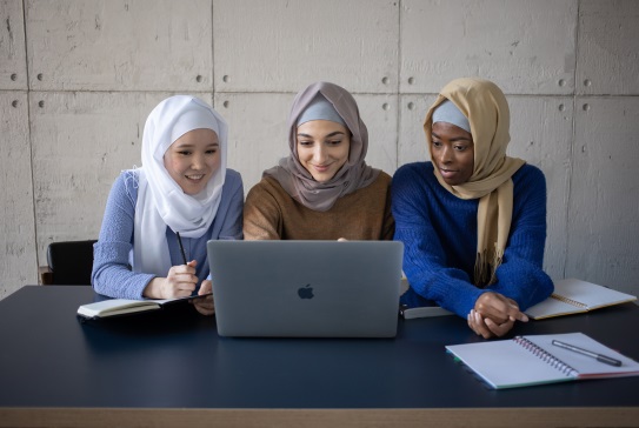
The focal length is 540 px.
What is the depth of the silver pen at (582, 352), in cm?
111.1
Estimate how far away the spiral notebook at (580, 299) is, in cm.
148.6
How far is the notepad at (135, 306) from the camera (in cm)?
137.1
